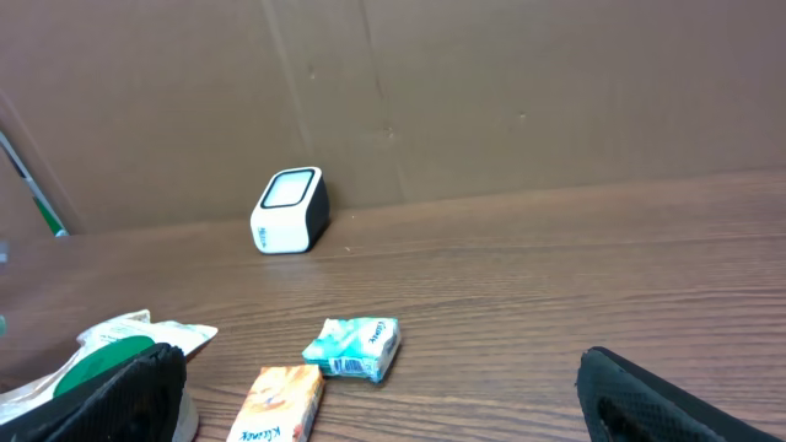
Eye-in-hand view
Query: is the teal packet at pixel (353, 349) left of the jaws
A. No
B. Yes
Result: B
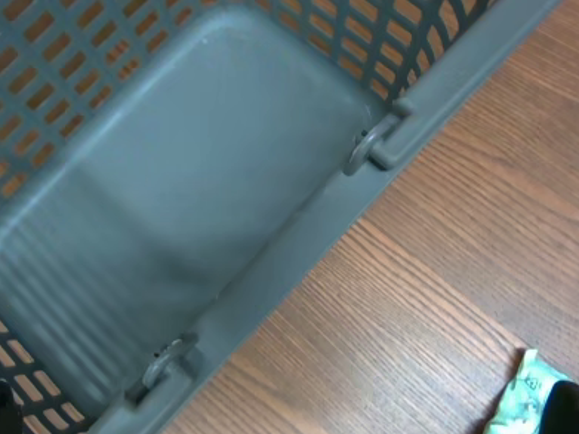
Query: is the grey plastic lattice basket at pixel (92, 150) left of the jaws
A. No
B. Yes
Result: B
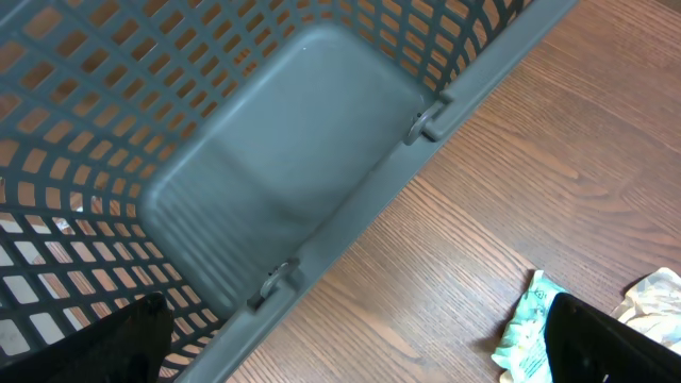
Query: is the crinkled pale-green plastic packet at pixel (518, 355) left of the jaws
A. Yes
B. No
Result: B
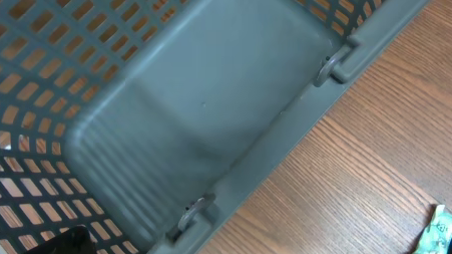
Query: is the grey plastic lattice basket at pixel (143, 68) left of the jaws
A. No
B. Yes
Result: B
